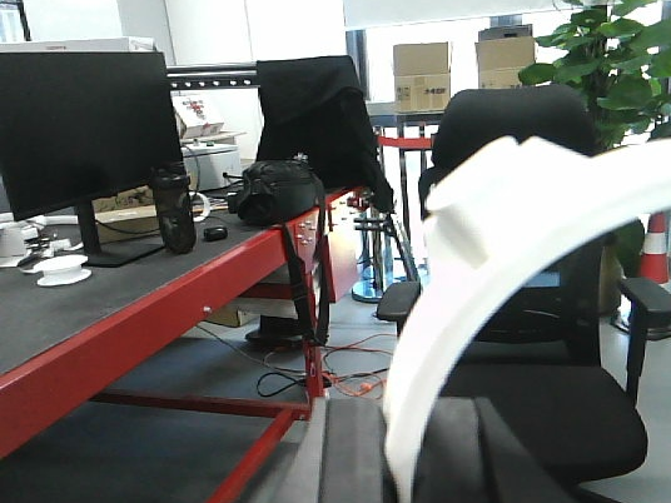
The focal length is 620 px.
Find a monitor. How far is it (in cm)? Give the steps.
Position in the image: (88, 134)
Endpoints: (96, 52), (98, 265)
Span in pixels = √((98 − 96)² + (265 − 52)²) = 213 px
Physical span ≈ 50.3 cm
Distance from the camera = focal length × physical span ÷ span in pixels = 620 × 50.3 ÷ 213 = 146.4 cm
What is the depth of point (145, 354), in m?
1.117
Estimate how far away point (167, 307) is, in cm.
118.9
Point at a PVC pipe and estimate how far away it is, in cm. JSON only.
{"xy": [501, 209], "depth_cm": 8.9}
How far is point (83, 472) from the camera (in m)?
2.078
